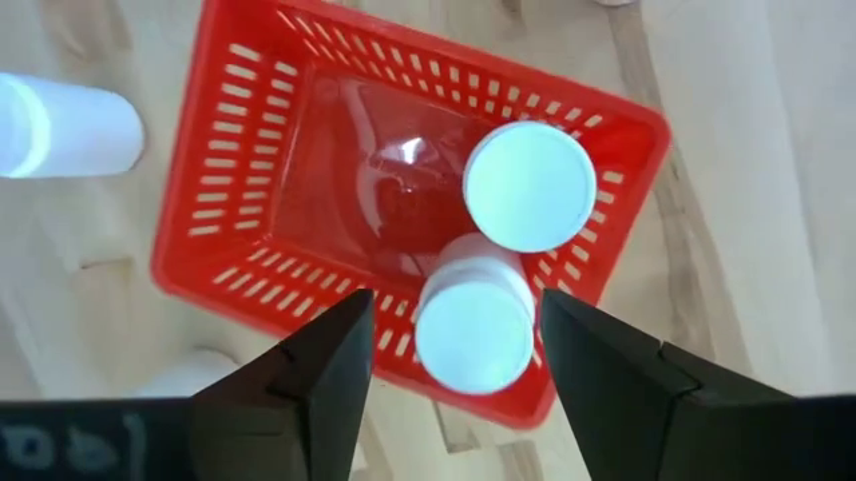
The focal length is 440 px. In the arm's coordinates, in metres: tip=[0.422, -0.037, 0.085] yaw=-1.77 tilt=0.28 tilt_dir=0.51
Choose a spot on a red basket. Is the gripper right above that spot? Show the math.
Red basket: pixel (343, 106)
Where the gripper would land: (474, 290)
Gap right in the image ≈ -0.066 m
Gap up in the image ≈ 0.063 m
Image right, in the arm's axes = (cos(yaw), sin(yaw)) = (cos(-1.77), sin(-1.77)) = (-0.198, -0.980)
Image up, in the arm's axes = (-sin(yaw), cos(yaw)) = (0.980, -0.198)
Move = gap right * image right + gap up * image up = -0.066 * (-0.198, -0.980) + 0.063 * (0.980, -0.198) = (0.075, 0.052) m
Goal = tip + move = (0.422, -0.037) + (0.075, 0.052) = (0.497, 0.015) m
Distance to move = sqrt(0.075^2 + 0.052^2) = 0.091 m
Lined up (within 0.02 m)? 0.091 >= 0.02, so no
